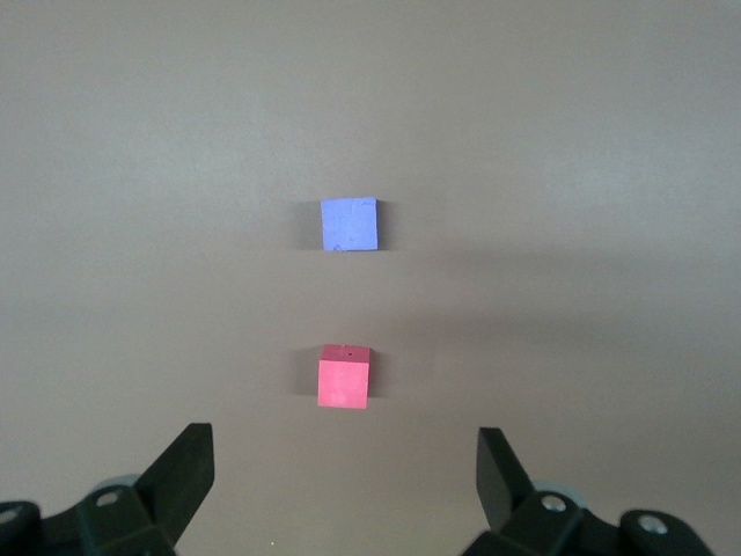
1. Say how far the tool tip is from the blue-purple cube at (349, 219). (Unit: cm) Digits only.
36.7
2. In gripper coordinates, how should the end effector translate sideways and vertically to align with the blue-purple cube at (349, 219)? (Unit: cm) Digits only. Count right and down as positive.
-1.9, -10.3
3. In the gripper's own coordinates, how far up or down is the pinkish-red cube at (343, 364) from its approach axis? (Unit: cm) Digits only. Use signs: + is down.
6.7
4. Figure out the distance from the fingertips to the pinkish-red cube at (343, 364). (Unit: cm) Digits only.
37.6
